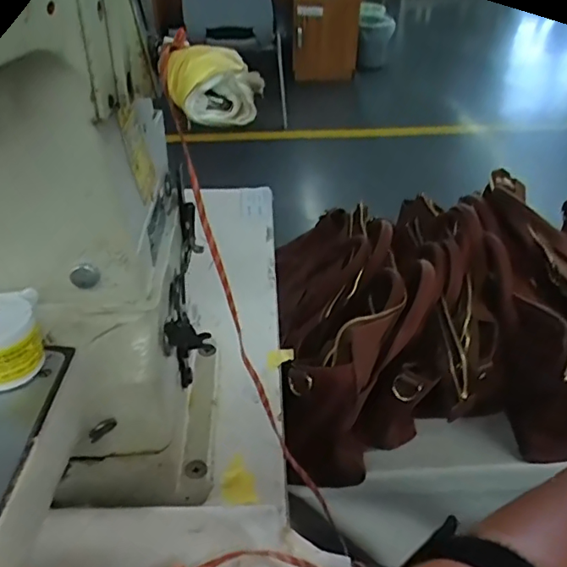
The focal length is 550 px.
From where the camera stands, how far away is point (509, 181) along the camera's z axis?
742mm

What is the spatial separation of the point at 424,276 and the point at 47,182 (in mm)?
404

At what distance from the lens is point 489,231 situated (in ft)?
2.01

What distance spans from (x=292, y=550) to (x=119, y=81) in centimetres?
29.8

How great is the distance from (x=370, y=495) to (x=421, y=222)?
349mm

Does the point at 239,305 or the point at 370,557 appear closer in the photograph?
the point at 239,305

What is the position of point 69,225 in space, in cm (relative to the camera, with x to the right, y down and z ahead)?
(-10.6, -2.9, 27.2)

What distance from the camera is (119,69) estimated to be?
0.855 ft

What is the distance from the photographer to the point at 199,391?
1.439ft

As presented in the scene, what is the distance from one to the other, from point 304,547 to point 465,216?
0.41m

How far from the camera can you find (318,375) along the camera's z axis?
0.52m

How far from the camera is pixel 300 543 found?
0.36 meters

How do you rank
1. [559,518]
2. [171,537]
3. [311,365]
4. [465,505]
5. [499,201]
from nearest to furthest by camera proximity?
1. [559,518]
2. [171,537]
3. [311,365]
4. [499,201]
5. [465,505]

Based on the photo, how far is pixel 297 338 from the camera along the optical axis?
0.64 metres

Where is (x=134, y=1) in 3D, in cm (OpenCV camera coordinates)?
(-7.2, -13.6, 26.5)

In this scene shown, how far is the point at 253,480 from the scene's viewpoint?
15.73 inches

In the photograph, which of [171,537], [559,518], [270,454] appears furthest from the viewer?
[270,454]

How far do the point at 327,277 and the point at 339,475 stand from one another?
24.2 cm

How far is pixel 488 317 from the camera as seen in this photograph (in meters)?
0.62

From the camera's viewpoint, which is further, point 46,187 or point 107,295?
point 107,295

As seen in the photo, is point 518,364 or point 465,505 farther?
point 465,505

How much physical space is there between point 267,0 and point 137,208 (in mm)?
2269

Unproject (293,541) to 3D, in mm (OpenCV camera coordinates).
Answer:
(6, 170, 362)
